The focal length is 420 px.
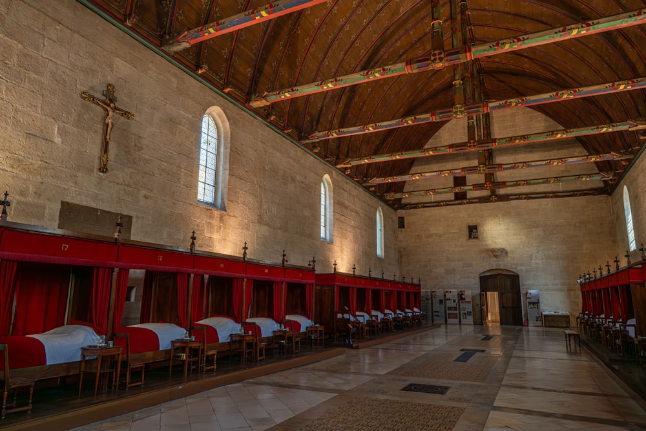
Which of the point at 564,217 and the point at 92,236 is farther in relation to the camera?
the point at 564,217

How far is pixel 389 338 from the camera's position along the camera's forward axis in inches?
554

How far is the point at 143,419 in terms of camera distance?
4836 millimetres

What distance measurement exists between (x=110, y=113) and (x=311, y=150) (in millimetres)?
8235

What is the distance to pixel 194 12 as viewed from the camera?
962 centimetres

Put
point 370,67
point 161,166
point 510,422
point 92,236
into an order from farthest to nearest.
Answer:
1. point 370,67
2. point 161,166
3. point 92,236
4. point 510,422

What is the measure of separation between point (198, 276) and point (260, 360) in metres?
2.04

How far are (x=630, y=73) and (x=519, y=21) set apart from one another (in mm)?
3948

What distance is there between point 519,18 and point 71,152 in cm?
1451

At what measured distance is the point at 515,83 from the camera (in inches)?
757

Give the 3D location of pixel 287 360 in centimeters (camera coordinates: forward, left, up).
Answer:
(839, 72, -290)

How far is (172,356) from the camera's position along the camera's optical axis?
6.61 m

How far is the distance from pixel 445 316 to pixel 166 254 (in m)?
18.8

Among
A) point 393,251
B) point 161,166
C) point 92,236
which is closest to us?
point 92,236

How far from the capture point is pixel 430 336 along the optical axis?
50.3 feet

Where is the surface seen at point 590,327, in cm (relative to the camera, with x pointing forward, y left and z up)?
(1481, -947, -398)

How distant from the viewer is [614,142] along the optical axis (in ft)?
54.5

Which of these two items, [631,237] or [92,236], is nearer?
[92,236]

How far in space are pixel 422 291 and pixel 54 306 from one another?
19.8m

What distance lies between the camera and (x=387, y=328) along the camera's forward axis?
16.9 m

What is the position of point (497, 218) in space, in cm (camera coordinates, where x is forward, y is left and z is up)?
(2256, -942, -14)

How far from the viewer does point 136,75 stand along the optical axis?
28.1 ft

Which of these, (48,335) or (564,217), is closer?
(48,335)
